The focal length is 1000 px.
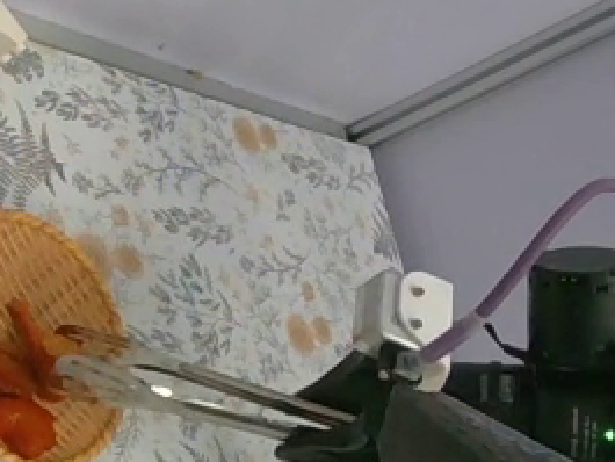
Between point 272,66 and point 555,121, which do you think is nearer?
point 272,66

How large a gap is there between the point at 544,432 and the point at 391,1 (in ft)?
1.638

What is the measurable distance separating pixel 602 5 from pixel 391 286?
0.638 meters

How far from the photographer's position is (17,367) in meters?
0.604

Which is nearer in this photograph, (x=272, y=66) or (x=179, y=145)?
(x=179, y=145)

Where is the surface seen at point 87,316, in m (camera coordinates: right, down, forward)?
(-0.156, 0.060, 0.686)

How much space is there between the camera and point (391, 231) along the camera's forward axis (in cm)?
116.9

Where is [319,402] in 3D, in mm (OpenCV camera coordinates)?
(5, 111, 654)

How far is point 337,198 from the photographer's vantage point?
1095 mm

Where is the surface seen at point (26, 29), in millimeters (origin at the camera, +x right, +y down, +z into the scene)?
(-223, -161, 774)

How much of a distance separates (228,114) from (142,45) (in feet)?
0.395

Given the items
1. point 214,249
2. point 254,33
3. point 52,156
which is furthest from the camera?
point 254,33

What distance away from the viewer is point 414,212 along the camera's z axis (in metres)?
1.199

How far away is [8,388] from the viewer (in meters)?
0.594

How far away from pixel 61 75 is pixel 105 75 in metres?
0.055

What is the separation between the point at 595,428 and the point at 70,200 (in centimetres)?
39.5

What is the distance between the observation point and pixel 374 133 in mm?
1208

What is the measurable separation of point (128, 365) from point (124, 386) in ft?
0.052

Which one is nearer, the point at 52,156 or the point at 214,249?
the point at 52,156

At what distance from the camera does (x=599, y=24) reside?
1.085 m

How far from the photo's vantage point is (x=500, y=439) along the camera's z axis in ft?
0.397

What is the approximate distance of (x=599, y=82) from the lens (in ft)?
3.604

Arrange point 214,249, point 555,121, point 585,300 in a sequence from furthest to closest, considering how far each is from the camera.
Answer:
point 555,121, point 214,249, point 585,300
